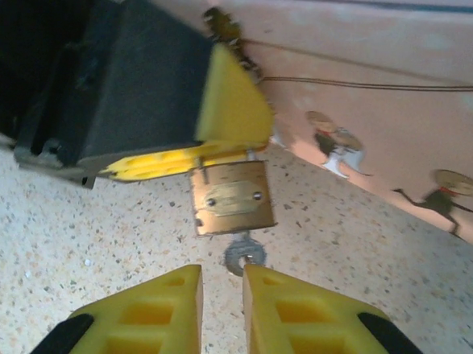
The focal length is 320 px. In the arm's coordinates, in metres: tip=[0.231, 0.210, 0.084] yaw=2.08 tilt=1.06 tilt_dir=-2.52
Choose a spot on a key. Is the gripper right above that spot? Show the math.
Key: pixel (242, 253)
Spot straight below the gripper: (253, 317)
Gap right in the image ≈ 0.003 m
Gap up in the image ≈ 0.016 m
Image right, in the arm's axes = (cos(yaw), sin(yaw)) = (cos(2.08), sin(2.08)) = (-0.487, 0.873)
Image up, in the arm's axes = (-sin(yaw), cos(yaw)) = (-0.873, -0.487)
Move = gap right · image right + gap up · image up = 0.003 · (-0.487, 0.873) + 0.016 · (-0.873, -0.487) = (-0.015, -0.005) m
Target = tip + move = (0.231, 0.210) + (-0.015, -0.005) = (0.216, 0.205) m
Length of the move = √((-0.015)² + (-0.005)²) = 0.016 m
Lined up (within 0.02 m)? 0.016 < 0.02, so yes
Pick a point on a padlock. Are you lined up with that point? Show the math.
Padlock: pixel (230, 197)
Spot straight below the gripper: (253, 317)
Gap right in the image ≈ 0.001 m
Gap up in the image ≈ 0.033 m
Image right, in the arm's axes = (cos(yaw), sin(yaw)) = (cos(2.08), sin(2.08)) = (-0.487, 0.873)
Image up, in the arm's axes = (-sin(yaw), cos(yaw)) = (-0.873, -0.487)
Move = gap right · image right + gap up · image up = 0.001 · (-0.487, 0.873) + 0.033 · (-0.873, -0.487) = (-0.029, -0.015) m
Target = tip + move = (0.231, 0.210) + (-0.029, -0.015) = (0.202, 0.195) m
Length of the move = √((-0.029)² + (-0.015)²) = 0.033 m
Lined up (within 0.02 m)? 0.033 ≥ 0.02, so no
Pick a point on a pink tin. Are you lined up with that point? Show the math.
Pink tin: pixel (378, 56)
Spot straight below the gripper: (253, 317)
Gap right in the image ≈ 0.050 m
Gap up in the image ≈ 0.048 m
Image right, in the arm's axes = (cos(yaw), sin(yaw)) = (cos(2.08), sin(2.08)) = (-0.487, 0.873)
Image up, in the arm's axes = (-sin(yaw), cos(yaw)) = (-0.873, -0.487)
Move = gap right · image right + gap up · image up = 0.050 · (-0.487, 0.873) + 0.048 · (-0.873, -0.487) = (-0.066, 0.020) m
Target = tip + move = (0.231, 0.210) + (-0.066, 0.020) = (0.165, 0.230) m
Length of the move = √((-0.066)² + 0.020²) = 0.069 m
Lined up (within 0.02 m)? 0.069 ≥ 0.02, so no
